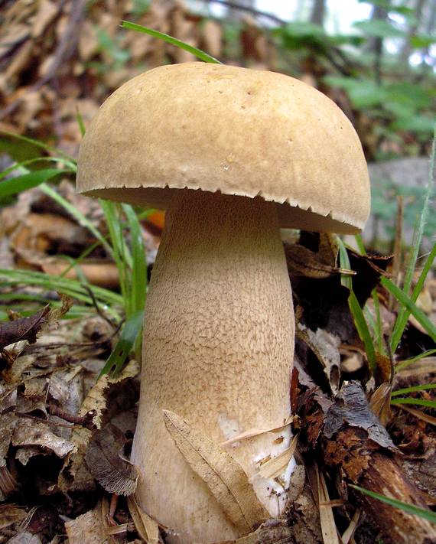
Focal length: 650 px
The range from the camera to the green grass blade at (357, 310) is twenty-seven centimetres.
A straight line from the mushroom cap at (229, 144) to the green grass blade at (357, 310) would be ten centimetres long.
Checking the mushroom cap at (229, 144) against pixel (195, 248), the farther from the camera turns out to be pixel (195, 248).
